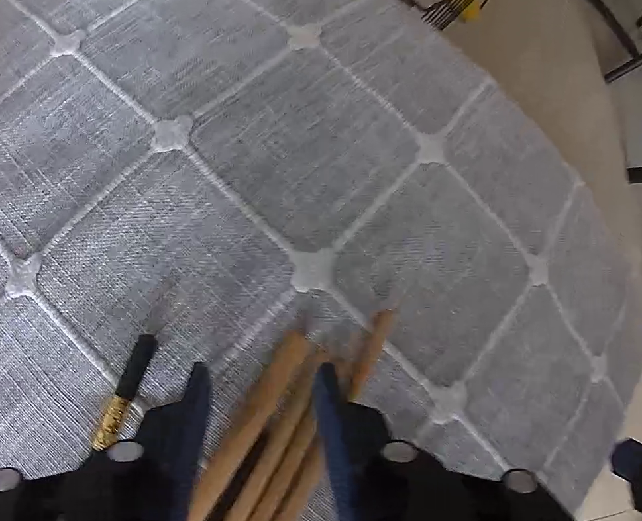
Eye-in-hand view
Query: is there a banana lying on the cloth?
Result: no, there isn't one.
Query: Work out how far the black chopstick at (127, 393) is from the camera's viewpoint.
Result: 0.113 metres
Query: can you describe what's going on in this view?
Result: a gripper with black jaws is over a grey cloth with a raised pattern, with several light brown wooden sticks between the jaws. a thin black stick with a gold patterned section is off to the left, and a pale floor shows at the right.
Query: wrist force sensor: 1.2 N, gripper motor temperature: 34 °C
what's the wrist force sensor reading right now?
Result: the wrist force sensor reads 1.2 N.
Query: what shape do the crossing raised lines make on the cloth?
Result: they make diamond shapes across the cloth.
